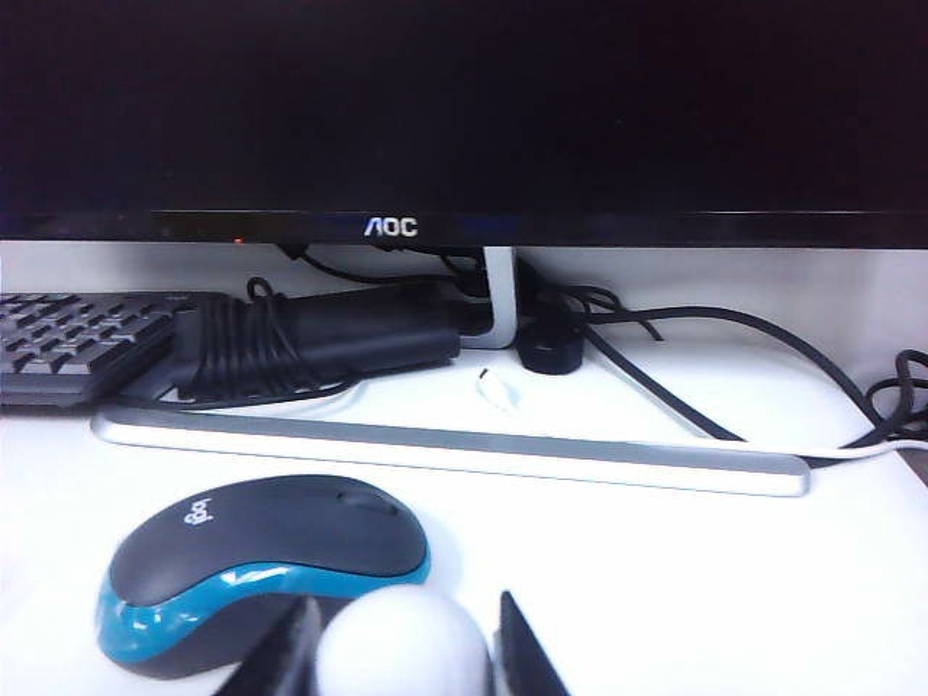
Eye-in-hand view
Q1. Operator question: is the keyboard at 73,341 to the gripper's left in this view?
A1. Yep

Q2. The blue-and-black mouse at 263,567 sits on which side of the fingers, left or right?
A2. Left, that's it.

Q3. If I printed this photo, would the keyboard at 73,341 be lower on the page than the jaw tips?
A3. Nope.

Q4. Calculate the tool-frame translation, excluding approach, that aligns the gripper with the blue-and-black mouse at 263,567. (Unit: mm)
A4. You'd move 49 millimetres left and 63 millimetres down.

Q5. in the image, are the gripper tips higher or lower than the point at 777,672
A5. In the image, the gripper tips appear higher than the point at 777,672.

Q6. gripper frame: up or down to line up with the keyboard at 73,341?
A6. Shift down.

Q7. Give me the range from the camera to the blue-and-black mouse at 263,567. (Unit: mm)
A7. Estimated at 180 millimetres.

